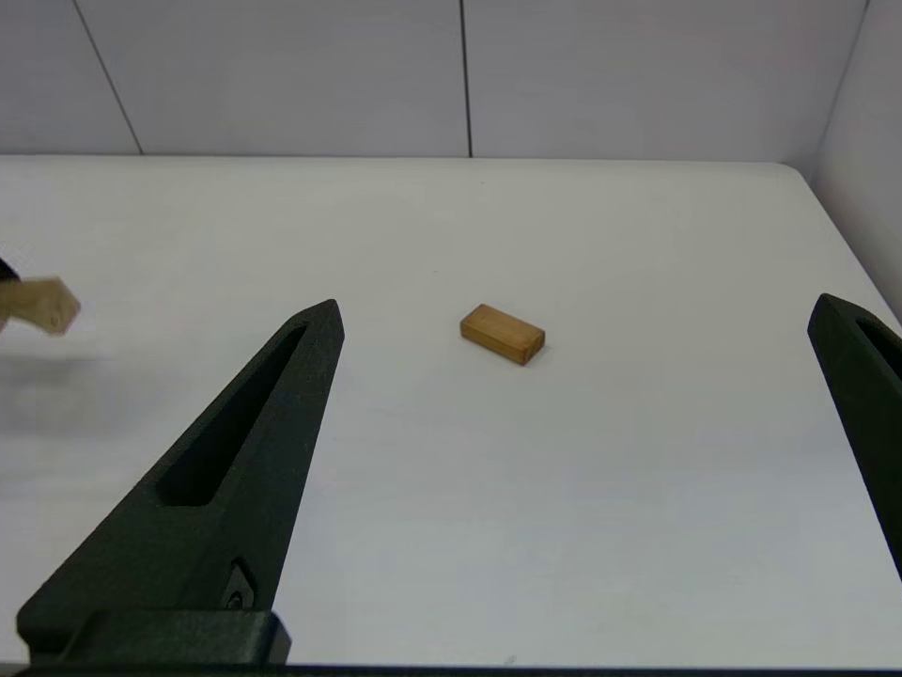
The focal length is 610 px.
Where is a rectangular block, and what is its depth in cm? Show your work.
Position in the image: (510, 337)
Edge pixels: (465, 317), (539, 350)
Size in the image = √((539 - 465)² + (350 - 317)²) = 81 px
Actual size ≈ 6.2 cm
Depth = focal length · actual size / size in the image = 610 · 6.2 / 81 = 46.7 cm
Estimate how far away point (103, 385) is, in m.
0.43
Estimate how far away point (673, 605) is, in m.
0.30
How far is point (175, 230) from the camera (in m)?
0.60
